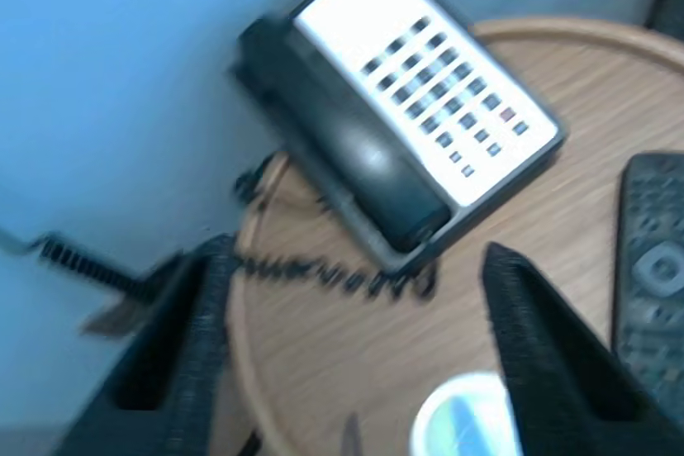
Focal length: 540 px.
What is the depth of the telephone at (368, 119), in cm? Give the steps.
True size: about 15.5 cm
Endpoints: (302, 173), (472, 37)
Apparent size = sqrt((472 - 302)^2 + (173 - 37)^2) = 218 px
Depth = focal length * true size / apparent size = 540 * 15.5 / 218 = 38.4 cm
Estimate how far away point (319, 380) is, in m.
0.406
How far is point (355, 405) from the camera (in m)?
0.393
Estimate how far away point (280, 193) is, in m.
0.454
